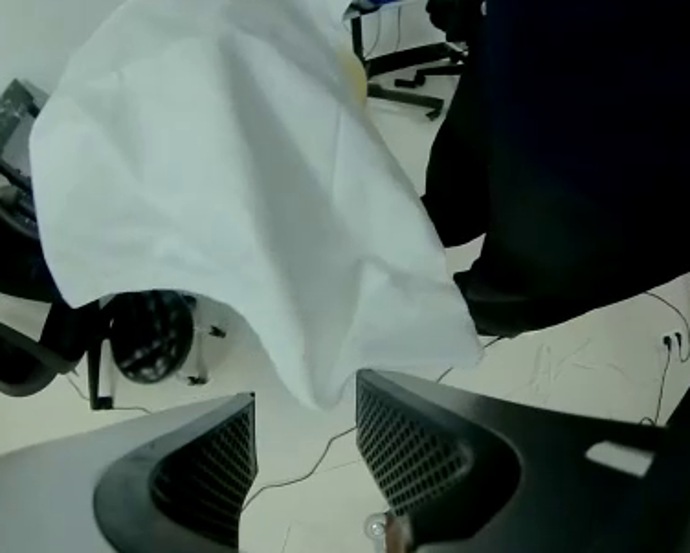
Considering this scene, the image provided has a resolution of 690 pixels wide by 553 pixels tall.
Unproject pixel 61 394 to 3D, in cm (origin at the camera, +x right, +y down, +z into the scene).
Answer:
(-131.5, 62.0, 88.3)

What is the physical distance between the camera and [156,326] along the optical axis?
0.76 meters

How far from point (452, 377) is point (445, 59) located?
185.1 cm

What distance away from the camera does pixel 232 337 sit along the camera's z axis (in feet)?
3.15

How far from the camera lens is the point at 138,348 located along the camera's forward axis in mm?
736

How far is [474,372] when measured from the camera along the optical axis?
90.0 centimetres

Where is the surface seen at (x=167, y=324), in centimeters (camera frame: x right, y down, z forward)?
(-55.2, 16.4, 76.7)

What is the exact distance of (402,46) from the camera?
1330mm

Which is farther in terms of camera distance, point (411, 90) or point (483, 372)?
point (411, 90)

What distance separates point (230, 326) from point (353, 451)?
0.60 meters

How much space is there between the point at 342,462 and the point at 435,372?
416mm

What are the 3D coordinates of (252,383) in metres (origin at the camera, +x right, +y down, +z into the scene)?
(-0.311, 0.376, 0.904)

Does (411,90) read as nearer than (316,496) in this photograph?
No

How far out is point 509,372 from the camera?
0.89 metres

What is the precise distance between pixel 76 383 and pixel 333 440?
3.898ft

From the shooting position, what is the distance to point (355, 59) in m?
0.40

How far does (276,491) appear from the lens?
78.2 centimetres

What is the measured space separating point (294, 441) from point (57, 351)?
745mm

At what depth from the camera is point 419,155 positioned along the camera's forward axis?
3.905 feet

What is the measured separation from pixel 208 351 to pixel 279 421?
14.33 inches
